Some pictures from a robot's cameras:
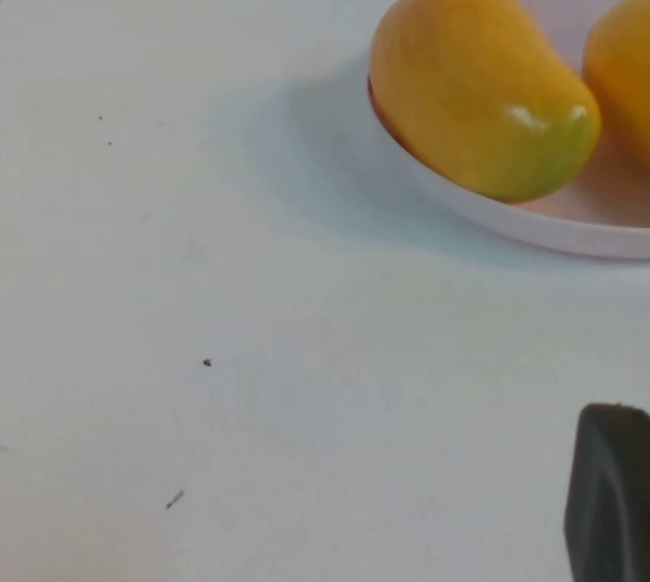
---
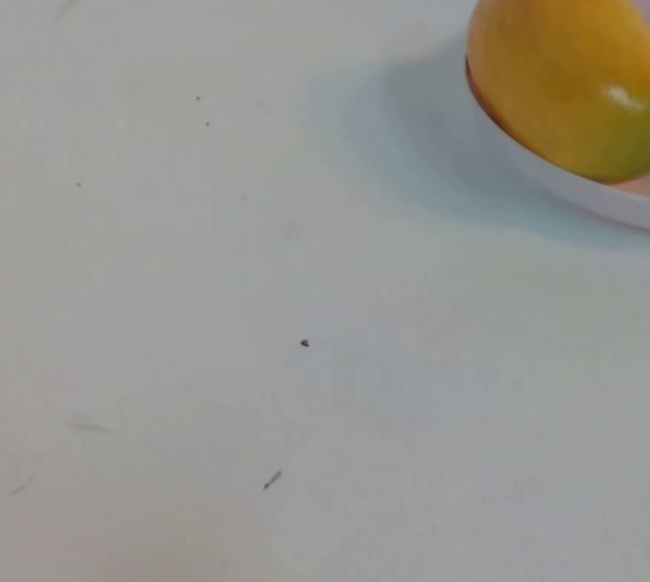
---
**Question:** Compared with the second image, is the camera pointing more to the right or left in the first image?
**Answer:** right

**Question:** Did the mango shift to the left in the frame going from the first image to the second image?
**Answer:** no

